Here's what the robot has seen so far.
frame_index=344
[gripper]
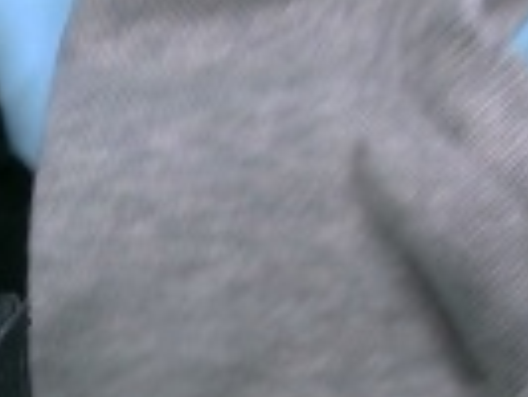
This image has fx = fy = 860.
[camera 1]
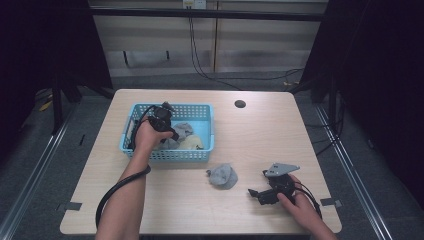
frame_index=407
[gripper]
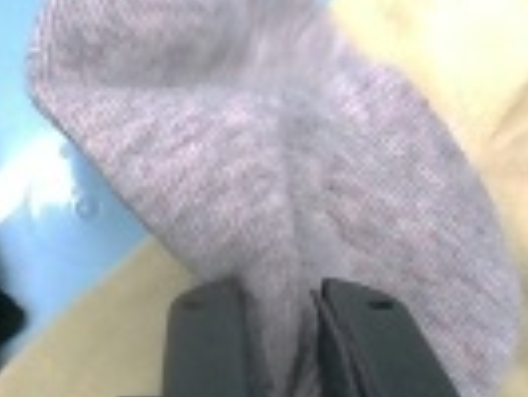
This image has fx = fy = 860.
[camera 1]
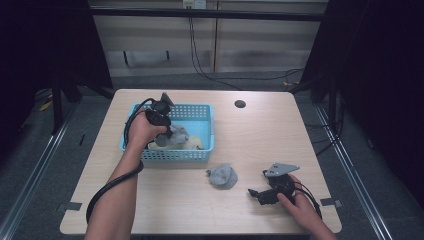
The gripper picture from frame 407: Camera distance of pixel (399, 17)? ~7.3 inches.
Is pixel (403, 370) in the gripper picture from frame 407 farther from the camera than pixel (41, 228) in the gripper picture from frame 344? No.
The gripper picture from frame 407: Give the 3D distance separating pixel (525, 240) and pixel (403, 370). ~3.8 inches.
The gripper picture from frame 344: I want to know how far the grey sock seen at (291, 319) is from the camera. ~4.9 inches.
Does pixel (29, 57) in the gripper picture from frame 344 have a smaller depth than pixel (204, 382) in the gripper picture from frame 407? No.
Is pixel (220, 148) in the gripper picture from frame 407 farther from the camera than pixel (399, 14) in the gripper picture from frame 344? No.
